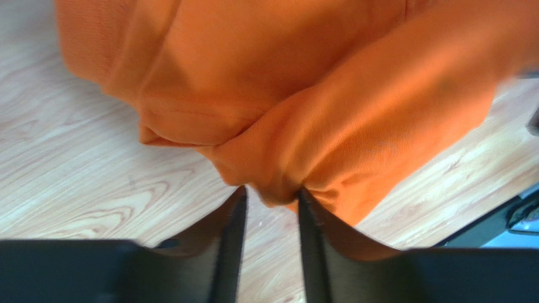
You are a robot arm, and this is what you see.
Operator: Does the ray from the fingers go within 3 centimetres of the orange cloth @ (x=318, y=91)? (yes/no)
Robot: No.
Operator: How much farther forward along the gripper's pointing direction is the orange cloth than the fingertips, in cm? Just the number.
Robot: 3.0
